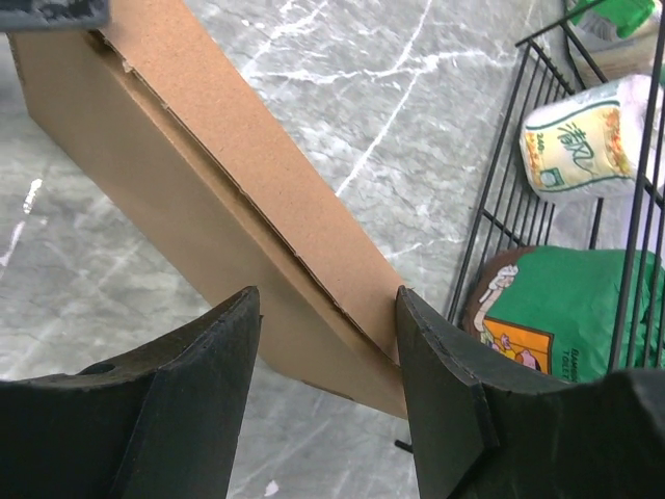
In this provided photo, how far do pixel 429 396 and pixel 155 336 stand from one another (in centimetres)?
18.4

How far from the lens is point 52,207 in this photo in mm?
208

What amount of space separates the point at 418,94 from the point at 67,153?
10.58 inches

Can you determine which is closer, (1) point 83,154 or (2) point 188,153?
(2) point 188,153

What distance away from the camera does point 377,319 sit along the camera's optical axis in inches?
5.64

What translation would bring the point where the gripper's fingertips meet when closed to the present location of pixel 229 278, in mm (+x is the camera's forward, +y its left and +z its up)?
(28, 43, 5)

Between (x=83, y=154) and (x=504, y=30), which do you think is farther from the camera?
(x=504, y=30)

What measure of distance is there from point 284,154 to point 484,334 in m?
0.248

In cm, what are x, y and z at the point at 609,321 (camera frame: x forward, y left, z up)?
(24.8, -16.5, -4.6)

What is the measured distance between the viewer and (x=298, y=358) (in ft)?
0.663

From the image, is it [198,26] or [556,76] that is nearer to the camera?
[198,26]

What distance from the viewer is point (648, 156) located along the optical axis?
0.888 feet

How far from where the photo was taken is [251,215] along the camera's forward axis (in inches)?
4.90

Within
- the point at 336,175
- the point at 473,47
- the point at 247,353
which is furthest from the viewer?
the point at 473,47

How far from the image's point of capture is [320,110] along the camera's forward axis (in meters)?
0.300

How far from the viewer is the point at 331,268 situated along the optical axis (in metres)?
0.134

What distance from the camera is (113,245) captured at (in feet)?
0.726

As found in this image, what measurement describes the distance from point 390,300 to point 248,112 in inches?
3.12

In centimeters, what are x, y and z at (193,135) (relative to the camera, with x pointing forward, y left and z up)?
(11.3, 4.0, 3.1)

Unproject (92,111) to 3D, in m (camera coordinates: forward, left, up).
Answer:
(0.138, 0.084, 0.046)

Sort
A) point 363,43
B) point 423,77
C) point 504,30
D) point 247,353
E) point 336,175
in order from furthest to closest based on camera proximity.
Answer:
point 504,30, point 423,77, point 363,43, point 336,175, point 247,353

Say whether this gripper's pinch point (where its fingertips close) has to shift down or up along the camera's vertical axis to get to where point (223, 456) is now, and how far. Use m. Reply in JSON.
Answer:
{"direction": "down", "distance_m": 0.037}

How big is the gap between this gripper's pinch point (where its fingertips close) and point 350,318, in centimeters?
1.6

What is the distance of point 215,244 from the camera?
6.13 inches

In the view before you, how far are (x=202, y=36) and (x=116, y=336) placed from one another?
0.554 feet

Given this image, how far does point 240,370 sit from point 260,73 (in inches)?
8.62

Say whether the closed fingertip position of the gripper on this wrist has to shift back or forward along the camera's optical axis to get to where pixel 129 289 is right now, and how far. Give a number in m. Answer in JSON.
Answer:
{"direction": "forward", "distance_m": 0.074}
